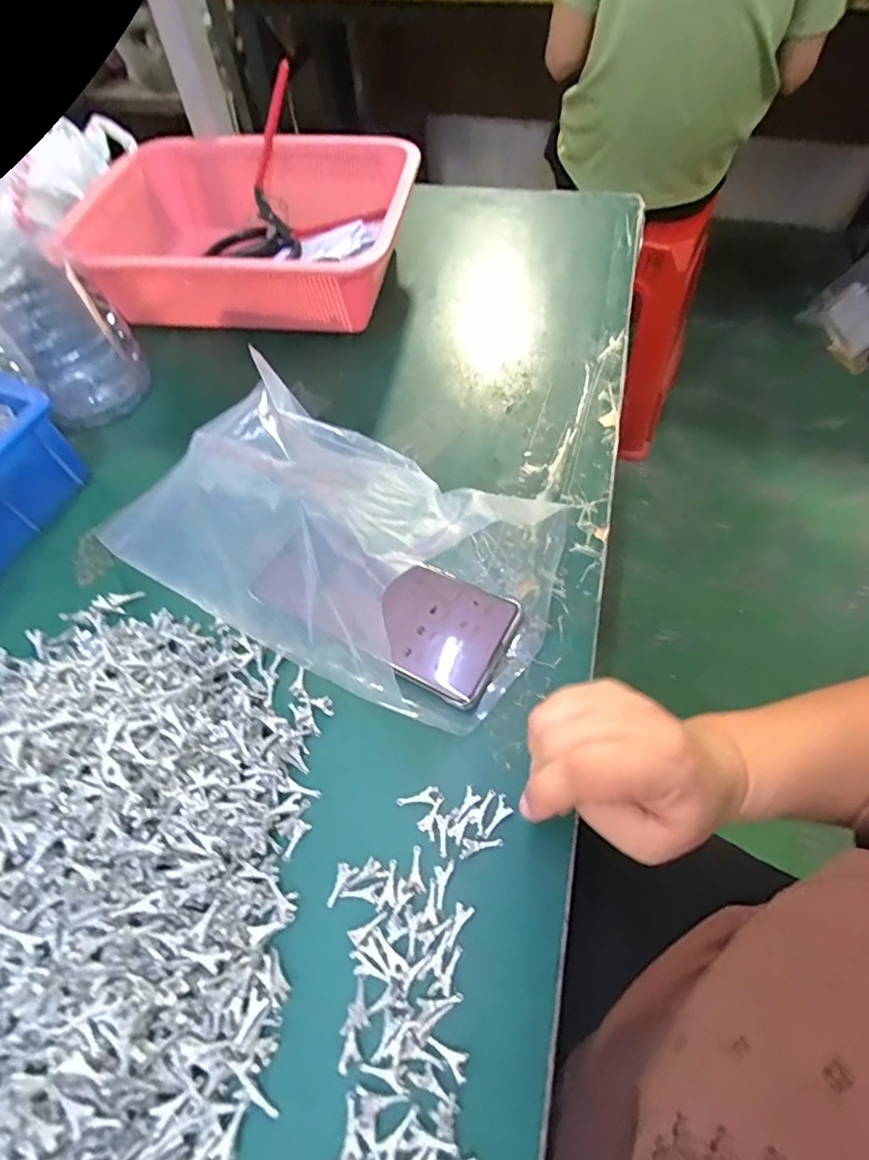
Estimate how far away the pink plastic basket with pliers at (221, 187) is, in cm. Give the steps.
Opposite edges: (57, 228), (399, 228)
Real size across the line of sight ≈ 32.3 cm
Size in pixels = 399 - 57 = 342 px
Focal length ≈ 540 px
Distance from the camera = focal length · real size / size in pixels = 540 · 32.3 / 342 = 51.0 cm
